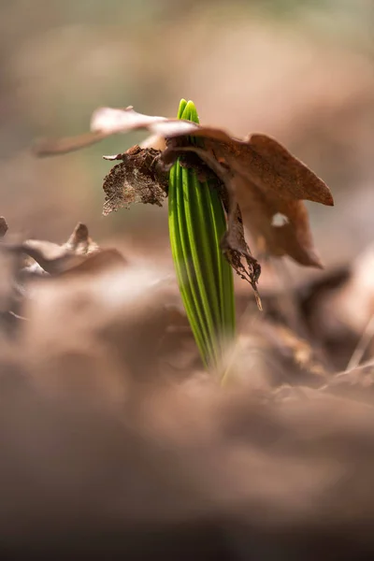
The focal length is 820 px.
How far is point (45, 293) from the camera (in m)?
0.21
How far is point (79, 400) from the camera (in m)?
0.15
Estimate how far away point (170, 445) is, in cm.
14.5
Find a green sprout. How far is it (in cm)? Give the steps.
Location: (200, 254)
Opposite edges: (181, 101), (217, 366)
Apparent size = √((217 - 181)² + (366 - 101)²) = 267 px
Physical size ≈ 6.8 cm
Depth = focal length · physical size / apparent size = 820 · 6.8 / 267 = 20.9 cm
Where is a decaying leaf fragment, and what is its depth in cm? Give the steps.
Location: (233, 168)
Opposite edges: (42, 143), (331, 205)
Apparent size = √((331 - 42)² + (205 - 143)²) = 296 px
Physical size ≈ 7.5 cm
Depth = focal length · physical size / apparent size = 820 · 7.5 / 296 = 20.8 cm
